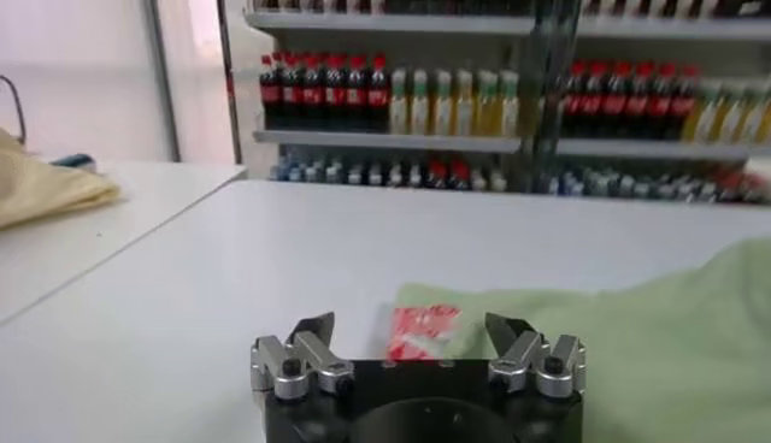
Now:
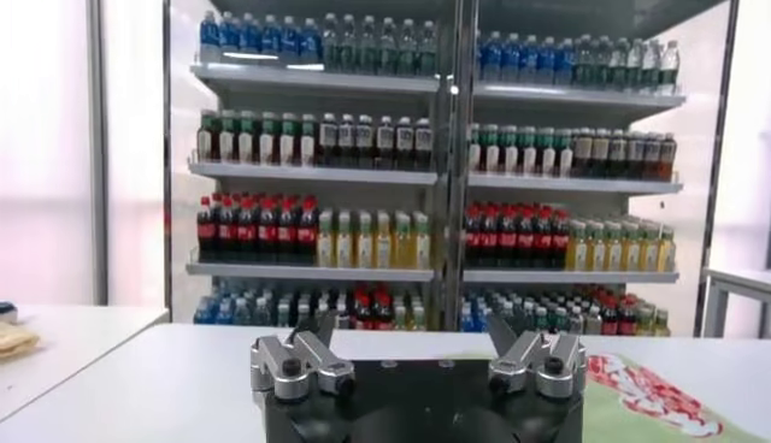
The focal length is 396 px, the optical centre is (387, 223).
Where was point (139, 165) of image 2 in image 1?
[192, 27]
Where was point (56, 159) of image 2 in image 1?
[109, 21]
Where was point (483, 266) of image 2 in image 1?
[580, 136]
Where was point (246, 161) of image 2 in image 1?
[307, 10]
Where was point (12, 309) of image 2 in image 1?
[90, 161]
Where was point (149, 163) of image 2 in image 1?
[202, 24]
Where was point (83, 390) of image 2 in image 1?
[171, 242]
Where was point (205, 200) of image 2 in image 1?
[266, 59]
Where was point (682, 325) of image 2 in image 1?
out of view
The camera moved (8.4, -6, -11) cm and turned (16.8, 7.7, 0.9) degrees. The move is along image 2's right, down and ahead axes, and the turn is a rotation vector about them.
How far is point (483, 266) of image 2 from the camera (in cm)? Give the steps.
Match in image 1: (580, 136)
Lens distortion: small
With the camera's turn undone = (580, 136) rotated by (-16.8, -7.7, -0.9) degrees = (514, 253)
Disparity in x = 514 - 483 = 31 px
Pixels from centre = 514 - 387 = 127 px
Depth = (focal length * move right - pixels from centre * move ahead) / disparity = (396 * 8.4 - 127 * (-11)) / 31 = (3326.4 - (-1397)) / 31 = 4723.4 / 31 = 152.4 cm
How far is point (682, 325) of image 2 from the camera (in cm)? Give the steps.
Match in image 1: out of view, so can't triangulate
Estimated depth ~ 169.1 cm
